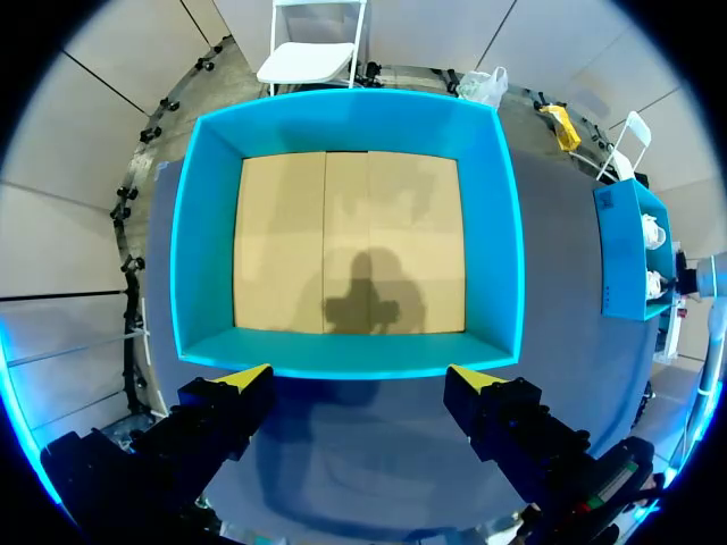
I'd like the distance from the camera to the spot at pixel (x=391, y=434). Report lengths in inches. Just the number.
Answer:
13.5
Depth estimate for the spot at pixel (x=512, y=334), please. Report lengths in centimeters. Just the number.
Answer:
21.1
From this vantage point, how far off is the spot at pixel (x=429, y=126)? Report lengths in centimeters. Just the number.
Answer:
26.2
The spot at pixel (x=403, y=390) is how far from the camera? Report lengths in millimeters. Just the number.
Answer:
343
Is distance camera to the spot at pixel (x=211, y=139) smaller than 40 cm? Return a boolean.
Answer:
true
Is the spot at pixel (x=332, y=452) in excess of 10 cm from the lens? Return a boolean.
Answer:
true
